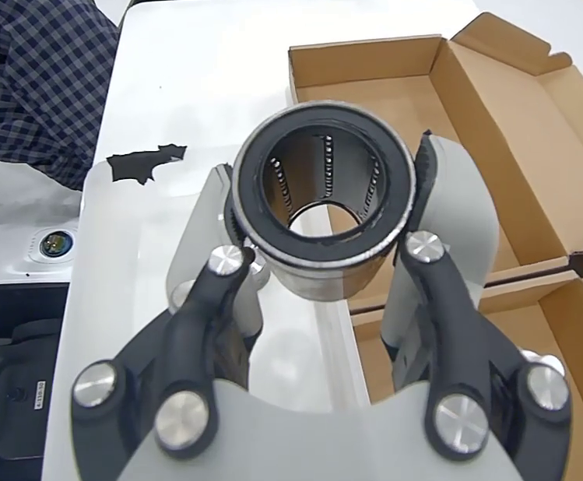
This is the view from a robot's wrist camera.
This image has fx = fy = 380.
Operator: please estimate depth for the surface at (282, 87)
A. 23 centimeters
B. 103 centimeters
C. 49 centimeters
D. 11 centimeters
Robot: C.
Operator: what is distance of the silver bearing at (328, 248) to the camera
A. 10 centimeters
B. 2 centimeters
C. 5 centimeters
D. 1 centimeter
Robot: A.
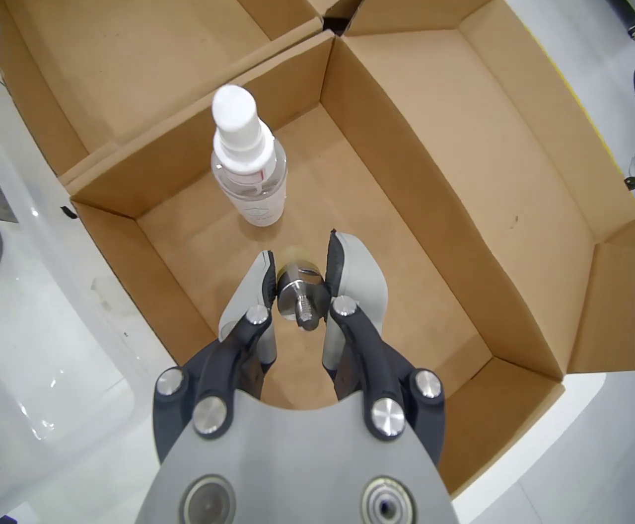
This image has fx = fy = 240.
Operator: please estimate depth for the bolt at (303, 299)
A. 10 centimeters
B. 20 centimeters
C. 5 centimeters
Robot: A.
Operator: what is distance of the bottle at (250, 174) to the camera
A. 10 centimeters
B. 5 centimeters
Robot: A.
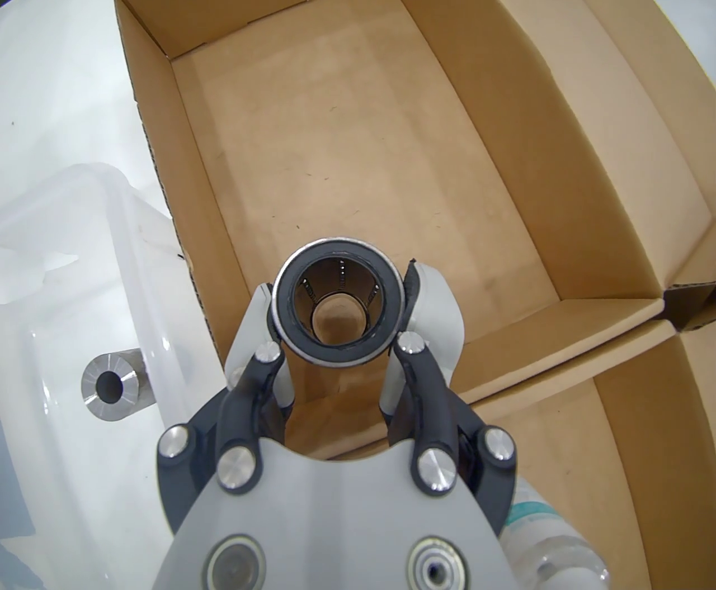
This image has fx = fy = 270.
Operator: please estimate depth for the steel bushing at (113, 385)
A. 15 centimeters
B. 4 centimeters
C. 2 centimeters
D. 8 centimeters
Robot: A.
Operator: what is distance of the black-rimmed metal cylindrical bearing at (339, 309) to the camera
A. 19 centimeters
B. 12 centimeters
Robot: A.
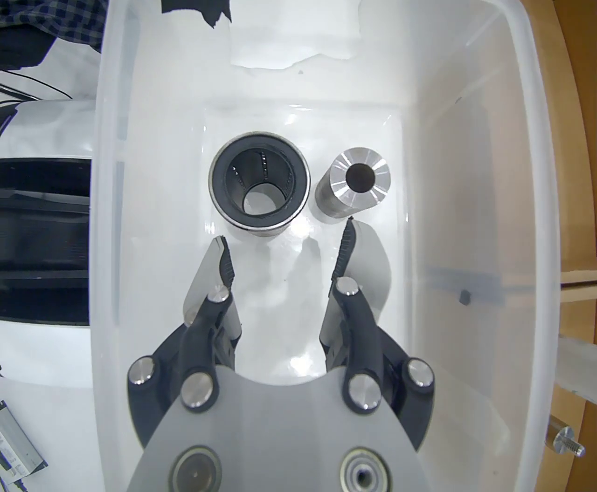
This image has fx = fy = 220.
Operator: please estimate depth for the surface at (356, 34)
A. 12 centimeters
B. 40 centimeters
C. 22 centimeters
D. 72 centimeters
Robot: A.
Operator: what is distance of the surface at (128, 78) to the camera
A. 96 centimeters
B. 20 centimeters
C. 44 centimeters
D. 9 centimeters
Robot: D.
